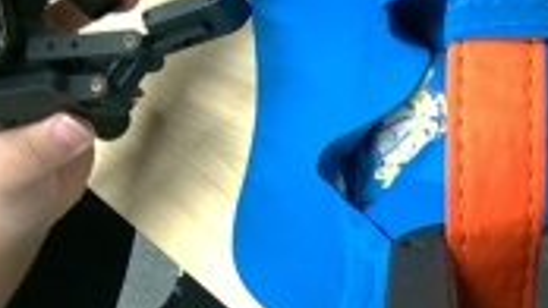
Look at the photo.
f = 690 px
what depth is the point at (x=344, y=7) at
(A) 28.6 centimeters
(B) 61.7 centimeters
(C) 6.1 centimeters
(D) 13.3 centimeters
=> A
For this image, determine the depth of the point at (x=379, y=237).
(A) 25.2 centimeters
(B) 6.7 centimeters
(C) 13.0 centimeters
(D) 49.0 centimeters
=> A
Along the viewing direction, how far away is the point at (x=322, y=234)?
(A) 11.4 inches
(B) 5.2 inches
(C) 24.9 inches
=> A
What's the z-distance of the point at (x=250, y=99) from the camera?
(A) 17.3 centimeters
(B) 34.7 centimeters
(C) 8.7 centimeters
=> B
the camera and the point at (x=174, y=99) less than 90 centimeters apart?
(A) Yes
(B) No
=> A
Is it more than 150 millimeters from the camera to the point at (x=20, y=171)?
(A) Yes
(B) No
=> A
